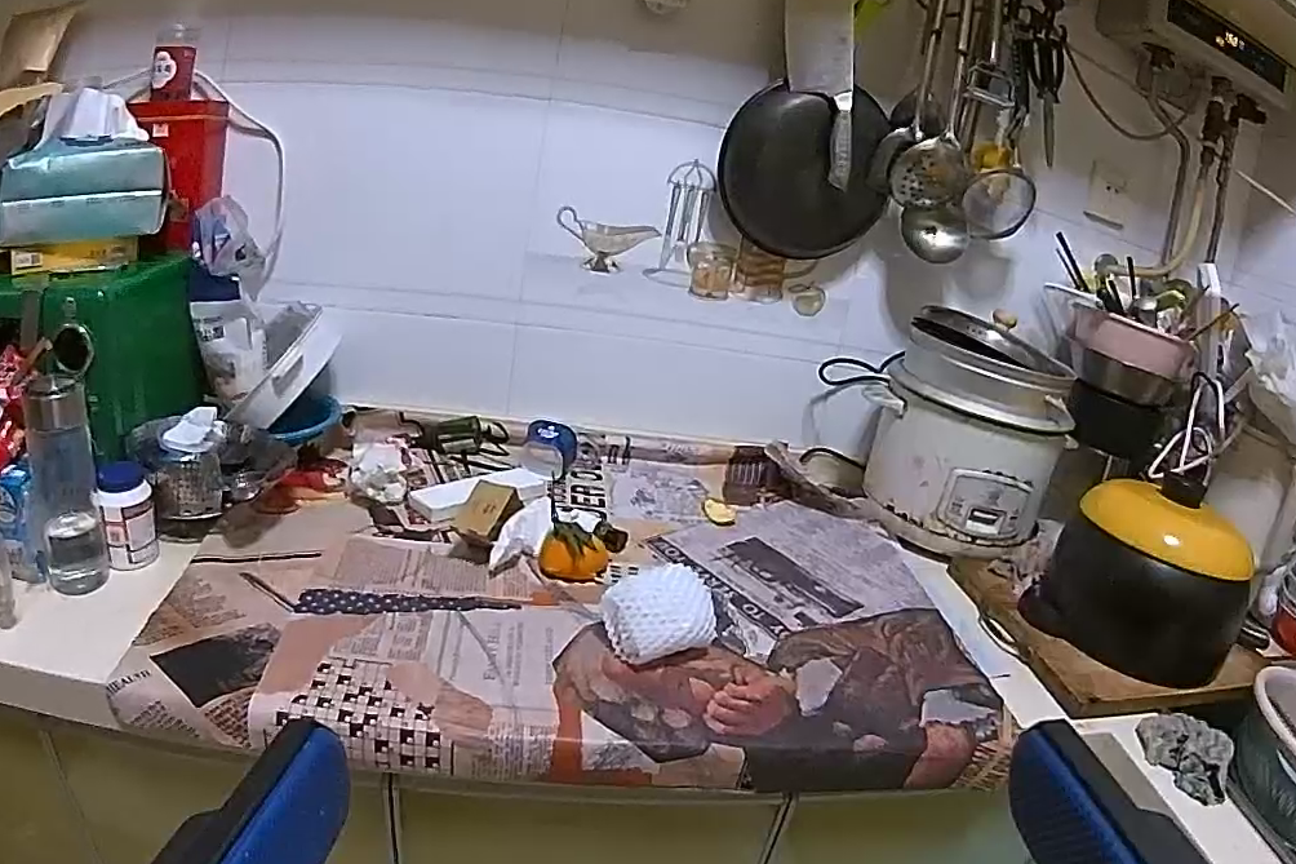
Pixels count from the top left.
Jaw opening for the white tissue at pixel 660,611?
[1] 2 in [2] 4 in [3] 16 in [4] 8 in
[2] 4 in
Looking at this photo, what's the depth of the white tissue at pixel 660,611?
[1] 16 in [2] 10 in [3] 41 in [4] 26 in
[4] 26 in
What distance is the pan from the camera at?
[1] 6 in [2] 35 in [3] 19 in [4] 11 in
[2] 35 in
